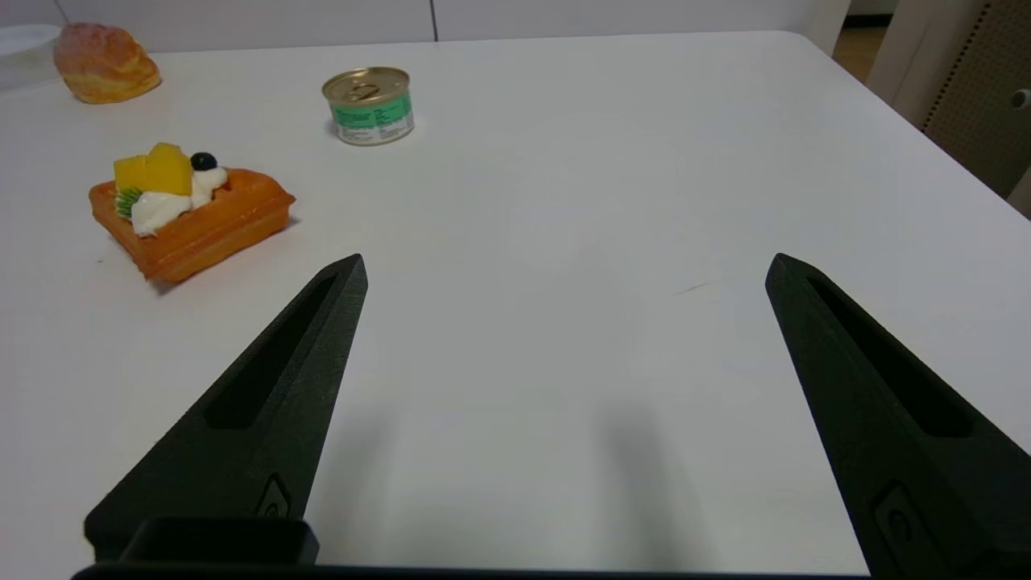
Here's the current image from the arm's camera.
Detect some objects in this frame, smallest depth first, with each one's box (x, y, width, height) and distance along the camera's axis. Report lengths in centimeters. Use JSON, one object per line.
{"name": "waffle with fruit", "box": [89, 143, 206, 140], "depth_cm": 28.5}
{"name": "green tin can", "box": [322, 67, 92, 79], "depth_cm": 38.0}

